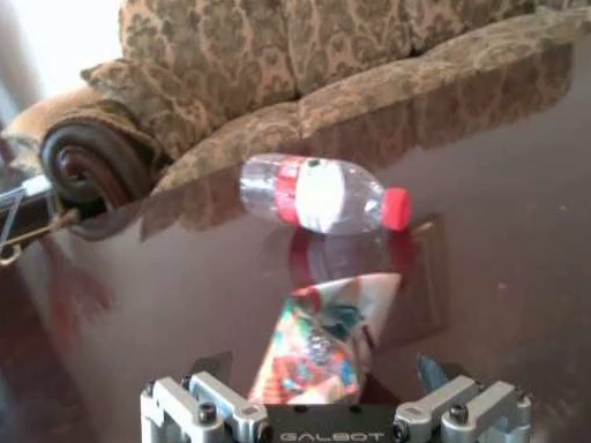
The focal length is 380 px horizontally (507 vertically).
what is distance of the point at x=13, y=235 to the camera
Report lengths in m.
=> 1.32
what is distance of the point at x=99, y=91 to the camera
Report lengths in m.
=> 1.29
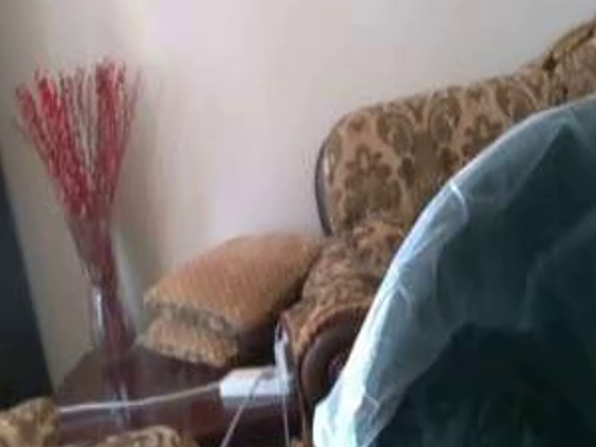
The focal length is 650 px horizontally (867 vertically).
what is distance of the point at x=204, y=292 to the camera
Report lengths in m.
=> 1.82
what is distance of the point at x=16, y=4 to the camera
Report lengths in m.
=> 2.24
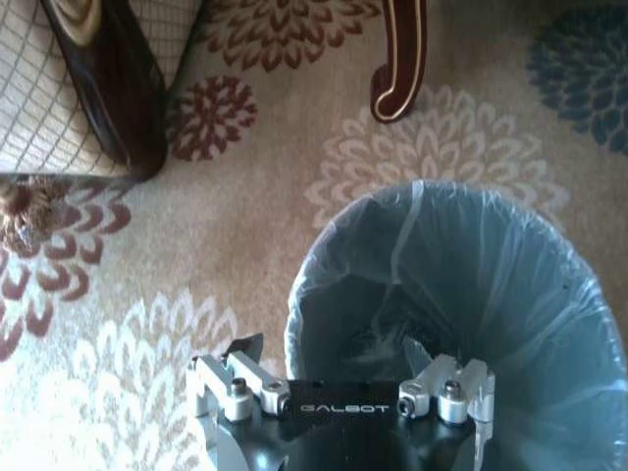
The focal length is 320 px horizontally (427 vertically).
what is distance of the point at x=183, y=164 to the camera
Report lengths in m.
=> 0.70
what is distance of the point at x=304, y=107 to the camera
Report lengths in m.
=> 0.74
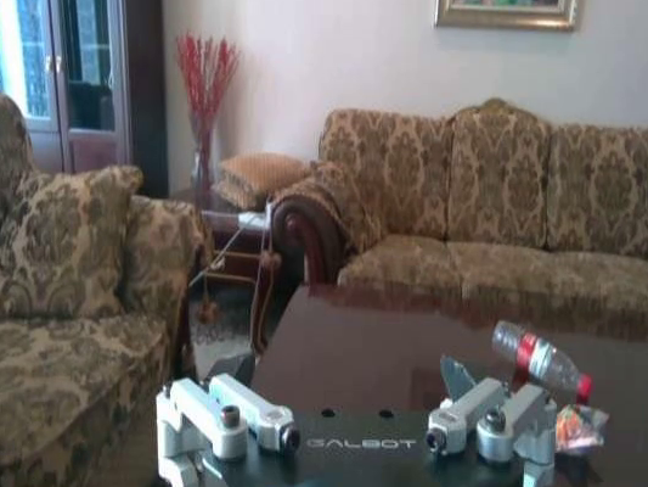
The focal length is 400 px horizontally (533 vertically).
what is distance of the point at x=401, y=157 to the camera
Report lengths in m.
=> 2.18
what is distance of the point at x=536, y=233 to the camera
Report lengths in m.
=> 2.06
